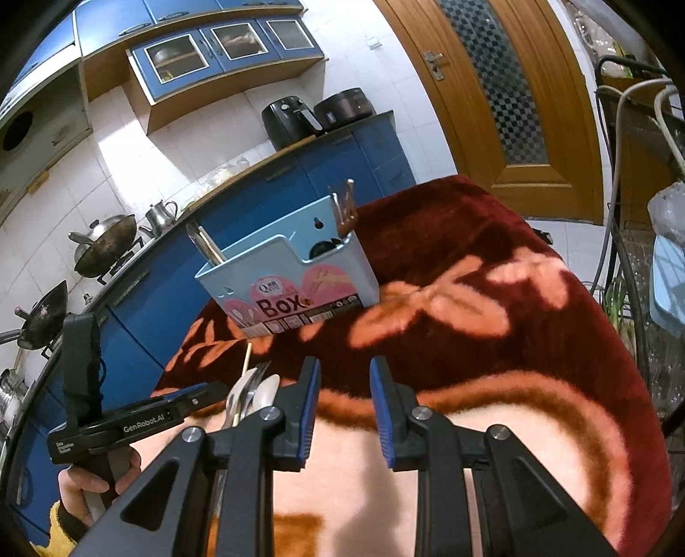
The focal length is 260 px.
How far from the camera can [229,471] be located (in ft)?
0.173

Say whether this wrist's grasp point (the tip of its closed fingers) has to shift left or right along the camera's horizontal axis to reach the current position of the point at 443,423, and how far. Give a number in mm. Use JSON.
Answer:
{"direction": "right", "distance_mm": 31}

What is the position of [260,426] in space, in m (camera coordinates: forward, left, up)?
(0.072, 0.026, -0.040)

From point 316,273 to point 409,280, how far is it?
112mm

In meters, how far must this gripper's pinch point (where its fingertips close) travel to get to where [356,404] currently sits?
0.065

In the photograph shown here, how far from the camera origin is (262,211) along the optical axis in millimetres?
858

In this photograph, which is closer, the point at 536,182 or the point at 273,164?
the point at 273,164

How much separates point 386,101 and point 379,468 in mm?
1664

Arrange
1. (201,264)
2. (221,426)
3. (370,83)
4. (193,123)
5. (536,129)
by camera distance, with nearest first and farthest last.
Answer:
(221,426) < (201,264) < (536,129) < (193,123) < (370,83)

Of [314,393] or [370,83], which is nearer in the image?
[314,393]

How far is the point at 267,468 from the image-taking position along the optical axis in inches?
2.32

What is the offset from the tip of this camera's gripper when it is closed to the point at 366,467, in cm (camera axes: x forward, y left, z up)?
(0.9, -1.3, -6.9)

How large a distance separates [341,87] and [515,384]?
179.1 centimetres

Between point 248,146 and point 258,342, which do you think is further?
point 248,146

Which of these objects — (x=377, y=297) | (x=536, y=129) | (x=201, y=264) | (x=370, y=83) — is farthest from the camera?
(x=370, y=83)

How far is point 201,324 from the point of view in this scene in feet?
1.454

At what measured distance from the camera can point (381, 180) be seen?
4.186 feet

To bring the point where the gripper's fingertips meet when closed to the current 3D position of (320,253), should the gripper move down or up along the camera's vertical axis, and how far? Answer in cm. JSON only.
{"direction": "up", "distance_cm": 7.8}

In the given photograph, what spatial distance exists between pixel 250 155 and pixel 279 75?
0.586 m

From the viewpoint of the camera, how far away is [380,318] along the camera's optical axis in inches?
9.58

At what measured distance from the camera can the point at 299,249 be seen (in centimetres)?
30.3

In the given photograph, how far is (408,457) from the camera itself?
66mm

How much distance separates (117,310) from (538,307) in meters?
0.896

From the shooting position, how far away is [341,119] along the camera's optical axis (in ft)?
3.919

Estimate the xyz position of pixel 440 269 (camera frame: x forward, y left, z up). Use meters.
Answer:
(0.283, -0.110, 0.032)

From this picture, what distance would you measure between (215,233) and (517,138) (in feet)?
4.720

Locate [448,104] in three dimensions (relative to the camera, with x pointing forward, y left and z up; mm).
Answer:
(1023, -550, 1015)
